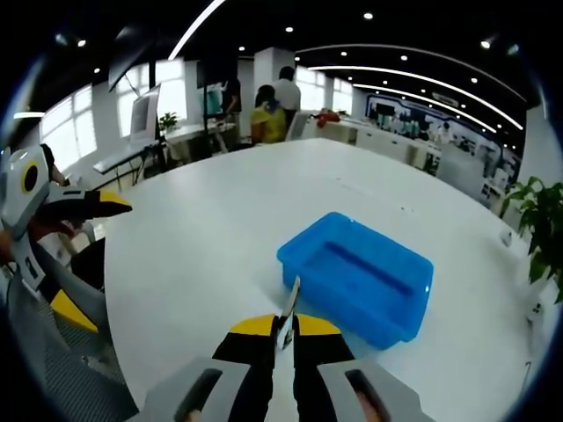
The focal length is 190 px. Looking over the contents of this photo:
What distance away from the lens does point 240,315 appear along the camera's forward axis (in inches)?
7.34

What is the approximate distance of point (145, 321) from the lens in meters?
0.16

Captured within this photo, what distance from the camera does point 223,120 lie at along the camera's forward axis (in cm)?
207.0

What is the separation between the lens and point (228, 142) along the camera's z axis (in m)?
2.17

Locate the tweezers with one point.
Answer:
(289,307)

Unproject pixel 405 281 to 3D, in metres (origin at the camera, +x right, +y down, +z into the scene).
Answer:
(0.167, 0.077, 0.206)

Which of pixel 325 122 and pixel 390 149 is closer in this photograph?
pixel 390 149

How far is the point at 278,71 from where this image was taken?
9.463 ft

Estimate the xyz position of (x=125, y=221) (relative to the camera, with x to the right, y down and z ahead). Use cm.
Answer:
(-37.3, -1.0, 32.3)

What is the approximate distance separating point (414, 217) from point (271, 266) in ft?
1.16

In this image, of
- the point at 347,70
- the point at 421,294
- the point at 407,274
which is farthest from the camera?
the point at 347,70

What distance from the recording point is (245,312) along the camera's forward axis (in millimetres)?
190

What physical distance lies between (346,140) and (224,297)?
3633 millimetres

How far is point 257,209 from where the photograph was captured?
1.188 ft

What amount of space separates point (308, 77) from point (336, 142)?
16.170 ft

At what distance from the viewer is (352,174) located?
0.55 metres

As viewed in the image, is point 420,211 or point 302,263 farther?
point 420,211

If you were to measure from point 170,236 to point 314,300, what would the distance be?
0.855ft
